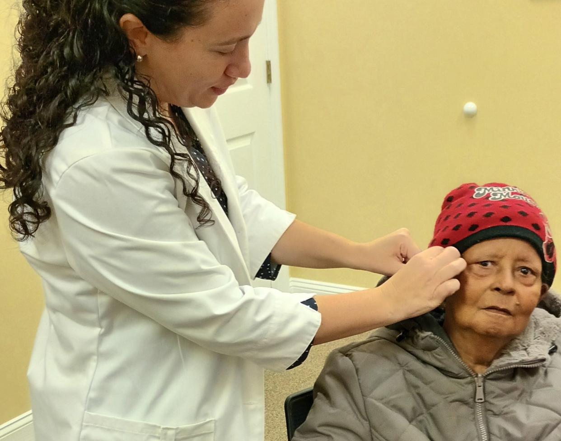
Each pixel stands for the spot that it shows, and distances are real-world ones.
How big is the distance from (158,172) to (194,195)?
82mm

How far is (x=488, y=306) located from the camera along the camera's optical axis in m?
1.27

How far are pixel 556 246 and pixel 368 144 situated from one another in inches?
32.7

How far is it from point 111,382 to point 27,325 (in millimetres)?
1222

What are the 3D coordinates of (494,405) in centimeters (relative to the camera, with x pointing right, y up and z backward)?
(41, -35, -125)

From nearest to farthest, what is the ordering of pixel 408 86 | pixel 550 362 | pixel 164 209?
pixel 164 209
pixel 550 362
pixel 408 86

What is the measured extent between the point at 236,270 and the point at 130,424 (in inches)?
12.3

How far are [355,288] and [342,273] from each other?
0.30 ft

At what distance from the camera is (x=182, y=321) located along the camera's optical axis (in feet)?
3.36

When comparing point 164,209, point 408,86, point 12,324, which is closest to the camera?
point 164,209

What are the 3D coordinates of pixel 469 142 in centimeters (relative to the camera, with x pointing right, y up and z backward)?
(72, 30, -252)

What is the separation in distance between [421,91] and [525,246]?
4.56 feet

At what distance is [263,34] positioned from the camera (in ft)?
9.00

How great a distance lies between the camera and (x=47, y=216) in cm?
102

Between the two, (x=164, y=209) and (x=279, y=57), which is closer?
(x=164, y=209)

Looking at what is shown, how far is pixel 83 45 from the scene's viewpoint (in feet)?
3.18

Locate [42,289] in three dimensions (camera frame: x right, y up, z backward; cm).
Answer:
(-79, -23, -220)

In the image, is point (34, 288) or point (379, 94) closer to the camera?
point (34, 288)

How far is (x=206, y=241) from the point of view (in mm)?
1124

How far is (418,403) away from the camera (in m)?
1.28

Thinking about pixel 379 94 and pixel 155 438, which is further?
pixel 379 94

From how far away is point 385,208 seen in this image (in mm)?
2795

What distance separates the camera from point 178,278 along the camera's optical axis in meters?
1.00
